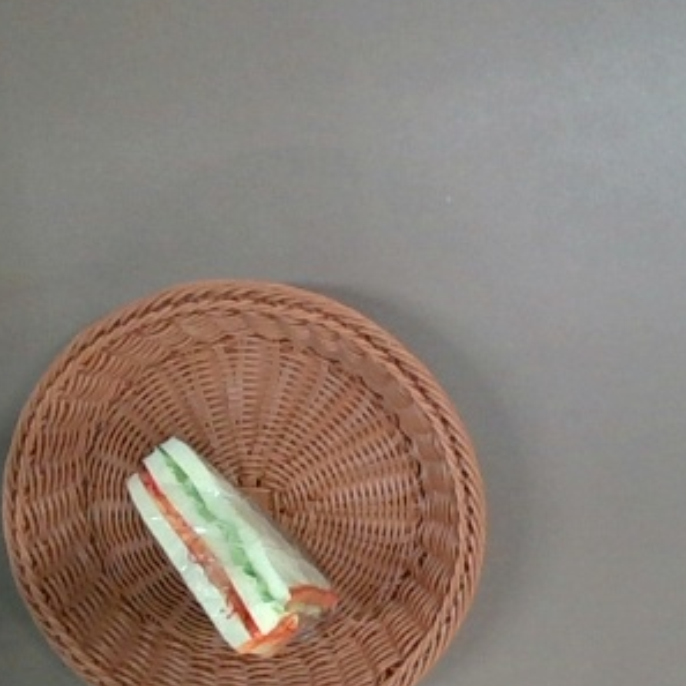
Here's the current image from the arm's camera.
Prompt: Which would leave less of the scene visible when the robot holds it up to its camera, the basket at (384, 409) or the sandwich?
Response: the basket

Prompt: Is a small cleared corner of the counter enough for the basket at (384, 409) if it's enough for the sandwich?
Response: no

